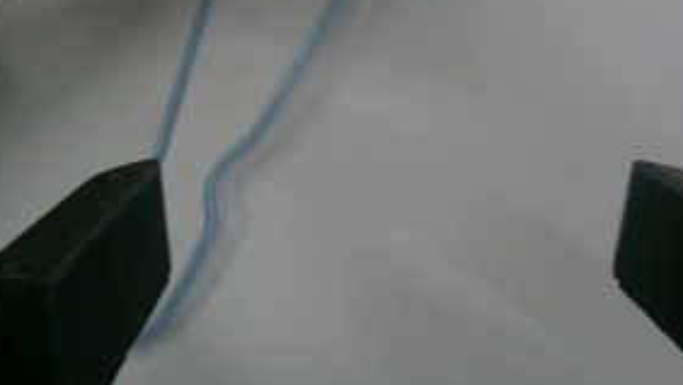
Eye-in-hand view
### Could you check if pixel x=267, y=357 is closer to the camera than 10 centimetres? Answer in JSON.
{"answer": false}

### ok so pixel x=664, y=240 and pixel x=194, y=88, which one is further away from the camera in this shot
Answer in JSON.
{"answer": "pixel x=194, y=88"}

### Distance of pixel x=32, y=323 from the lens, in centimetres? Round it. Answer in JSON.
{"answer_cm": 6}

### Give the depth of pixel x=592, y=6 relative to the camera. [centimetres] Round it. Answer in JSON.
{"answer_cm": 21}

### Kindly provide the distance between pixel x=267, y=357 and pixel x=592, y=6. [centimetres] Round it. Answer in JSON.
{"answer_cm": 19}

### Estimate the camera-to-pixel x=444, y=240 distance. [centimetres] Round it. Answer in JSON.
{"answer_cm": 19}

